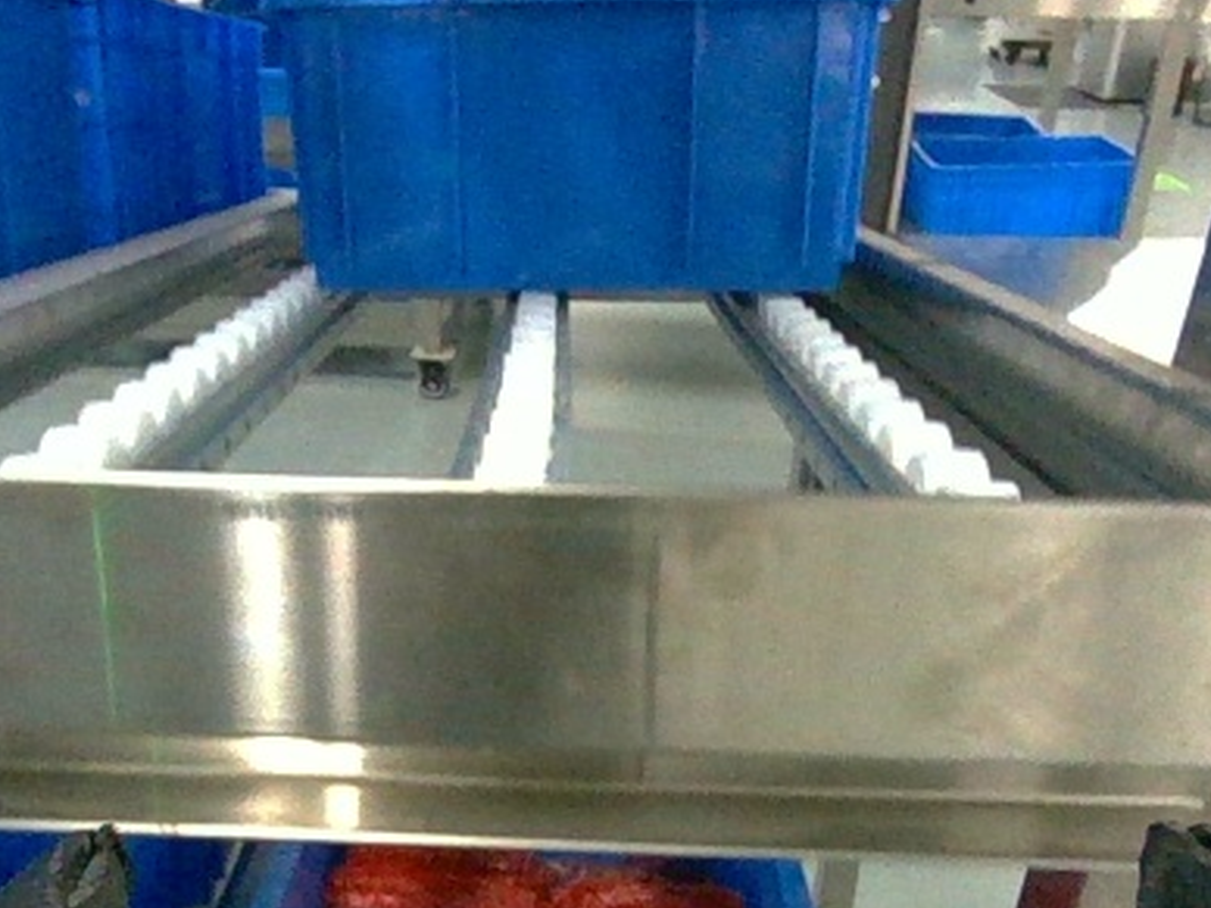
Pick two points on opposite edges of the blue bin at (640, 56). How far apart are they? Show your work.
Physical size ≈ 32.1 cm
Edges: (288, 56), (872, 56)
Size in the image = 872 - 288 = 584 px
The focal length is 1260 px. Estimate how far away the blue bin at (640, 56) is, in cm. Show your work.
Depth = focal length × physical size / size in the image = 1260 × 32.1 / 584 = 69.3 cm
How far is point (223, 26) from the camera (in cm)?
97.9
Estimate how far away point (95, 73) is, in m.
0.753
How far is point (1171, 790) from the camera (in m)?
0.318
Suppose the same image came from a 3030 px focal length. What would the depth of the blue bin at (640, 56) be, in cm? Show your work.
Depth = focal length × physical size / size in the image = 3030 × 32.1 / 584 = 166.5 cm
